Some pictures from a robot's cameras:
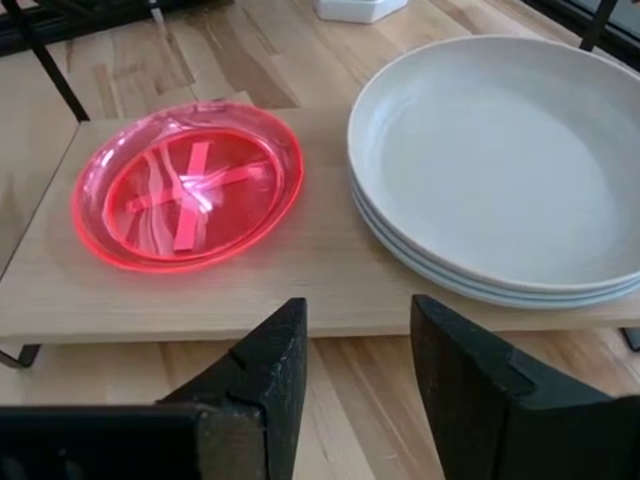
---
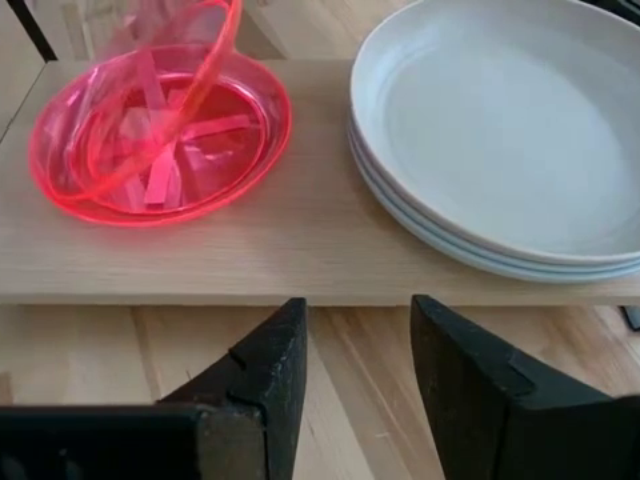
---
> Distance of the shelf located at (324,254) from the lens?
About 23.4 cm.
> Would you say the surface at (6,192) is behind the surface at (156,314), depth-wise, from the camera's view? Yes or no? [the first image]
Yes.
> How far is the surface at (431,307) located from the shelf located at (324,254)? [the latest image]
My estimate is 13.9 cm.
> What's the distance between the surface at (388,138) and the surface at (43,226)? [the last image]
They're about 20.2 cm apart.
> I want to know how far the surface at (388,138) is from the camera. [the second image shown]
Looks like 24.2 cm.
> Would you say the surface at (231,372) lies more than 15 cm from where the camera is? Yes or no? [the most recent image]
No.
